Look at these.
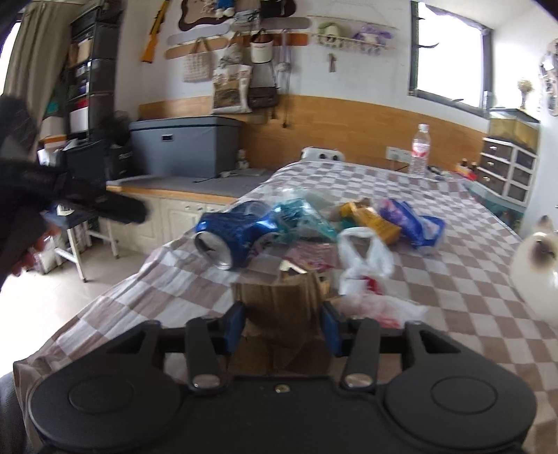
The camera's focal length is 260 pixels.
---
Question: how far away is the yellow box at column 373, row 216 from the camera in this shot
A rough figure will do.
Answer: Estimated at 36 cm.

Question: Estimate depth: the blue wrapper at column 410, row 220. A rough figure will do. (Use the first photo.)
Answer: It's 36 cm away.

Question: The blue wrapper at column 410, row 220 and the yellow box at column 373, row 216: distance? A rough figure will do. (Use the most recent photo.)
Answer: Looks like 6 cm.

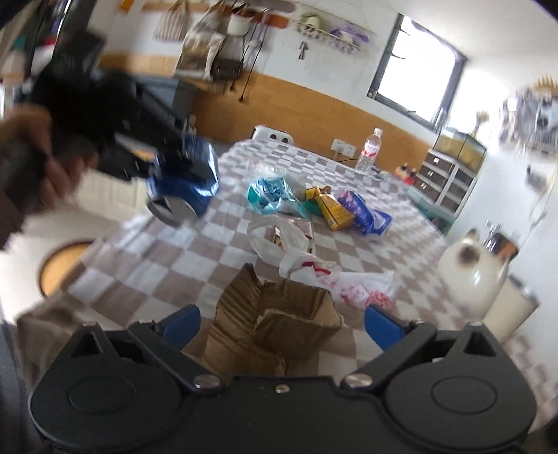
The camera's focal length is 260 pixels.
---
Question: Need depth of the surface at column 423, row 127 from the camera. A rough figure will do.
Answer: I'd estimate 159 cm.

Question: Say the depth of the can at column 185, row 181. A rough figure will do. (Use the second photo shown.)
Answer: I'd estimate 21 cm.

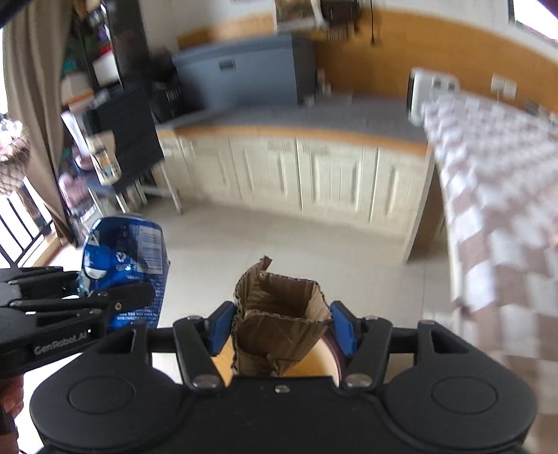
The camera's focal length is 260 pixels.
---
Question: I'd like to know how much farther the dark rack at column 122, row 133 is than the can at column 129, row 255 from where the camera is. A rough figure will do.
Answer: 77 cm farther.

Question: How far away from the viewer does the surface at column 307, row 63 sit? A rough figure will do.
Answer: It's roughly 108 cm from the lens.

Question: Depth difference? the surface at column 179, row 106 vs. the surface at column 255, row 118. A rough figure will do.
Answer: Around 19 cm, I think.

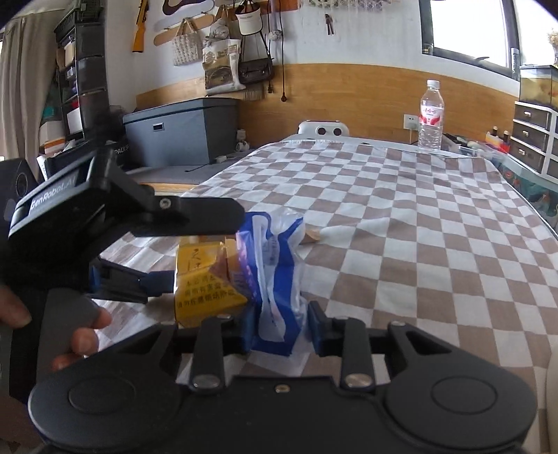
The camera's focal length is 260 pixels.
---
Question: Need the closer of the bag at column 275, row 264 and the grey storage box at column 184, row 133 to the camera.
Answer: The bag, I think.

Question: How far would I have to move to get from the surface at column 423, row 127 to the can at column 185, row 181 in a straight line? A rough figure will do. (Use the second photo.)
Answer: It comes to 194 cm.

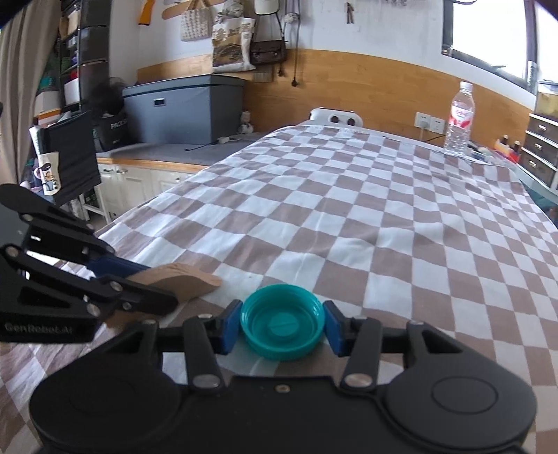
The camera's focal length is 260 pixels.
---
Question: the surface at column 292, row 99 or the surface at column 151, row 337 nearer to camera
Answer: The surface at column 151, row 337, it seems.

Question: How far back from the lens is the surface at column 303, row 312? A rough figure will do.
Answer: I'd estimate 14 cm.

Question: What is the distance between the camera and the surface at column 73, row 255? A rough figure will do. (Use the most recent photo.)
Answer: It's about 12 cm away.

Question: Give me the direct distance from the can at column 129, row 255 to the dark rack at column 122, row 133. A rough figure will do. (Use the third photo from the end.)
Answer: Around 111 cm.

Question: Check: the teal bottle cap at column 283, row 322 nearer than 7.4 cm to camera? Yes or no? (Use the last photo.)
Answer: no

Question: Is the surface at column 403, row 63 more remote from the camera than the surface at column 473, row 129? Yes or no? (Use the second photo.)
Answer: yes

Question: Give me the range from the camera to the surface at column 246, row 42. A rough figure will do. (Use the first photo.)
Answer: The camera is 138 cm from the surface at column 246, row 42.

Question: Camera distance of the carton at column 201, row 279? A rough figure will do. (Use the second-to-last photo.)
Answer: It's 13 cm away.

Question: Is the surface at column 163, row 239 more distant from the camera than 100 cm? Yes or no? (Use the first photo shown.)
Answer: yes

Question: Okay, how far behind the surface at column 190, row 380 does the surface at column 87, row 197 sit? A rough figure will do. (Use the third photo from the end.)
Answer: The surface at column 87, row 197 sits 121 cm further back.

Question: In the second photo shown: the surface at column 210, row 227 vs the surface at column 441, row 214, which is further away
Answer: the surface at column 441, row 214

